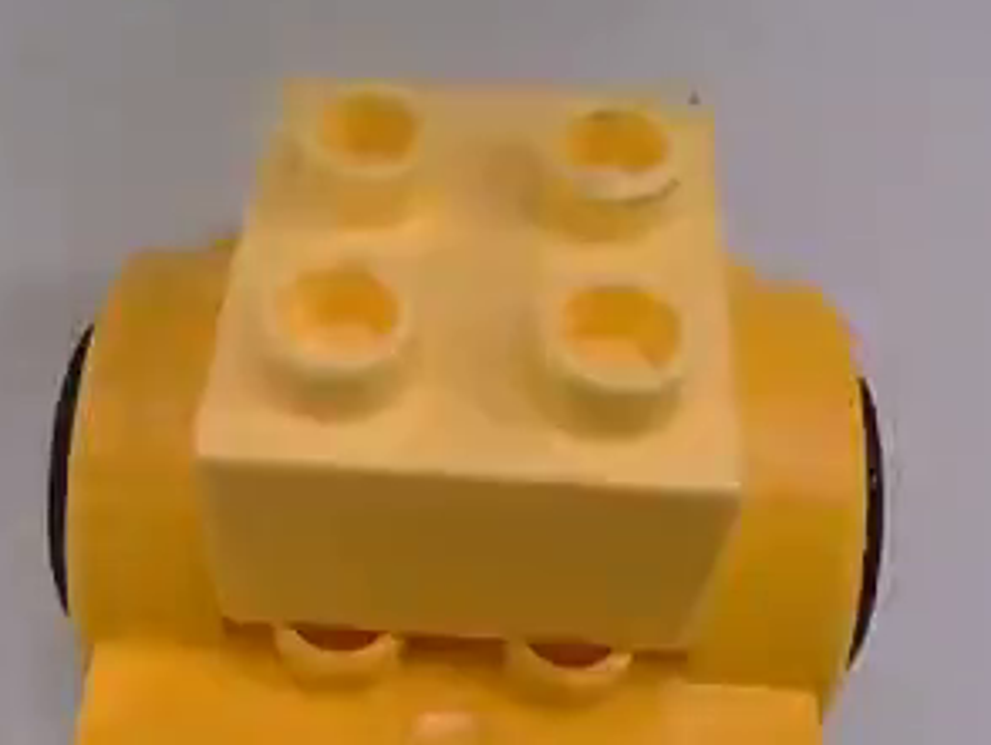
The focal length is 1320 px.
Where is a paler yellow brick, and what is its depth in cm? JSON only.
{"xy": [466, 385], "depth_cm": 7.8}
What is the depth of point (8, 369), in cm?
13.3
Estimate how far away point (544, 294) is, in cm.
7.9
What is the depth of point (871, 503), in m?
0.095
